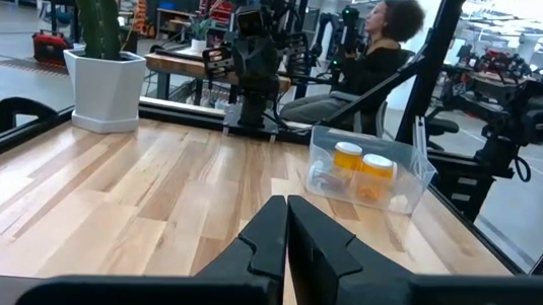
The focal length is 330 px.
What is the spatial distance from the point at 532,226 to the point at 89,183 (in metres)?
3.250

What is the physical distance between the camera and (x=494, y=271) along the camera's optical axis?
435 millimetres

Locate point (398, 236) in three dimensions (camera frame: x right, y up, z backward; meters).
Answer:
(0.180, -0.120, -0.471)

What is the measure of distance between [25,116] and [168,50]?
1.528m

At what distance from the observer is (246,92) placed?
73.8 cm

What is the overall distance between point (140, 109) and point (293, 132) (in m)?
0.360

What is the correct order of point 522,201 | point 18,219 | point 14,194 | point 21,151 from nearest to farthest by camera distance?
point 18,219 < point 14,194 < point 21,151 < point 522,201

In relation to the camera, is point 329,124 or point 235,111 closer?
point 329,124

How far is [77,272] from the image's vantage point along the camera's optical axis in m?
0.304

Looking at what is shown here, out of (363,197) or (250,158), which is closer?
(363,197)

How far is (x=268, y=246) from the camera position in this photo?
6.9cm

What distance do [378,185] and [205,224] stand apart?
281 mm

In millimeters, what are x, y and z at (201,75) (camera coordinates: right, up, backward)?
(-376, 414, -1753)

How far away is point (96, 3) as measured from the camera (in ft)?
1.852

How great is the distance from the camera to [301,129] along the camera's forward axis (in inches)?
31.32

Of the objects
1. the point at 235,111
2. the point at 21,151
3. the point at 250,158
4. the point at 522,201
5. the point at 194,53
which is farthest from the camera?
the point at 522,201

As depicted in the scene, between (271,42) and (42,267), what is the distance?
1.621ft

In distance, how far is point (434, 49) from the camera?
696 millimetres

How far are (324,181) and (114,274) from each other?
0.342 m

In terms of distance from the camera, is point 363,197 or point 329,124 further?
point 329,124

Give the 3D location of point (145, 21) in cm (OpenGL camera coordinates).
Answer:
(-176.6, 183.8, -453.9)

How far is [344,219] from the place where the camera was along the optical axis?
1.607 ft

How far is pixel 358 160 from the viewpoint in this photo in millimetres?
554
